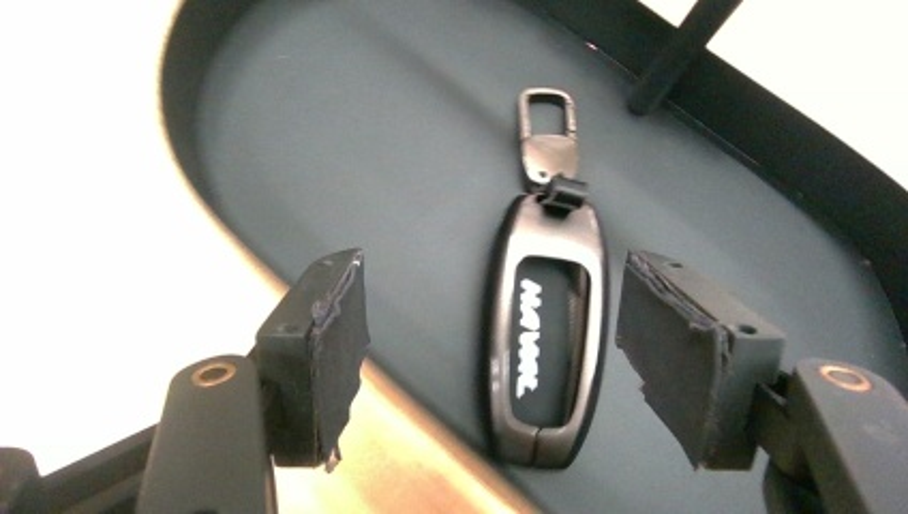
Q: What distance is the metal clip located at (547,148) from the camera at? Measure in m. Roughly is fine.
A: 0.18m
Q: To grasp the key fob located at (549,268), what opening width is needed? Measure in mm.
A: 37mm
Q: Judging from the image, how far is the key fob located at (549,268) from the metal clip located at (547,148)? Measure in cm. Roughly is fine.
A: 5cm
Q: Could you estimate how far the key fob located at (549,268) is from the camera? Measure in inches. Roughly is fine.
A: 6in
